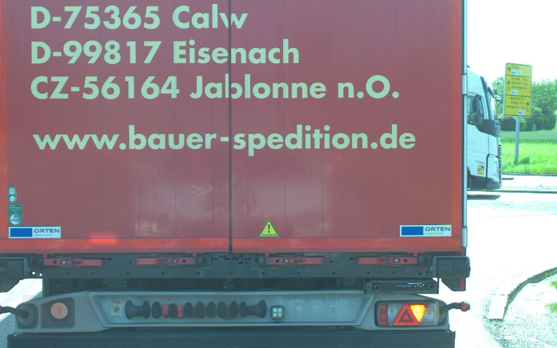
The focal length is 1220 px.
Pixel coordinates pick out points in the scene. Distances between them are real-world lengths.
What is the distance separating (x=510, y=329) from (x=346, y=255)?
4.46 m

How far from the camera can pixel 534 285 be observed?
42.4 ft

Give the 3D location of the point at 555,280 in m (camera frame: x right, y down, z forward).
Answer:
(3.22, 1.23, 14.22)

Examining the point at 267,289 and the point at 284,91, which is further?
the point at 267,289

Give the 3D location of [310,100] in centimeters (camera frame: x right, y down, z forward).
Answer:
(18, -40, 670)

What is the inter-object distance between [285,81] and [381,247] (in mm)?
1022

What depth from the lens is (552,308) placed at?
11.9 meters

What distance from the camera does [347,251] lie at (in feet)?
21.2

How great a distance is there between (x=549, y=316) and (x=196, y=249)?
583 centimetres

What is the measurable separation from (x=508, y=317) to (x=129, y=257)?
5.24m

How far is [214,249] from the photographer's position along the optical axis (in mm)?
6481

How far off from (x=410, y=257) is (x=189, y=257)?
119cm

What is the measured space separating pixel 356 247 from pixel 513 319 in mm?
4722

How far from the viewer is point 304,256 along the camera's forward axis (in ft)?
21.2

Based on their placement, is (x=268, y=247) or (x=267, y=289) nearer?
(x=268, y=247)

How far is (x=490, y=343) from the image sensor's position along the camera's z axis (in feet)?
31.1

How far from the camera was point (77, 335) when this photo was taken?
6.69 meters

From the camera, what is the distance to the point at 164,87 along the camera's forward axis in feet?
21.2

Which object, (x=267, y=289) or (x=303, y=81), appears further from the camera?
(x=267, y=289)

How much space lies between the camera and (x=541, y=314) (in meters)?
11.4

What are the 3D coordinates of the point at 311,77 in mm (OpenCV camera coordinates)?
(176, -513, 6499)
